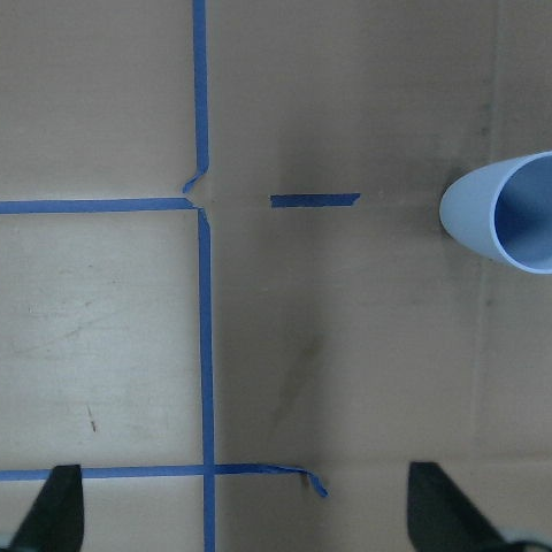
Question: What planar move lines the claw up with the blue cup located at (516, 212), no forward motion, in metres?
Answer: Right: 0.237 m; up: 0.082 m

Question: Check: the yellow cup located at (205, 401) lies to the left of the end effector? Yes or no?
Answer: Not visible

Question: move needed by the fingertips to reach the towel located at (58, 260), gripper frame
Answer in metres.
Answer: Towel not visible

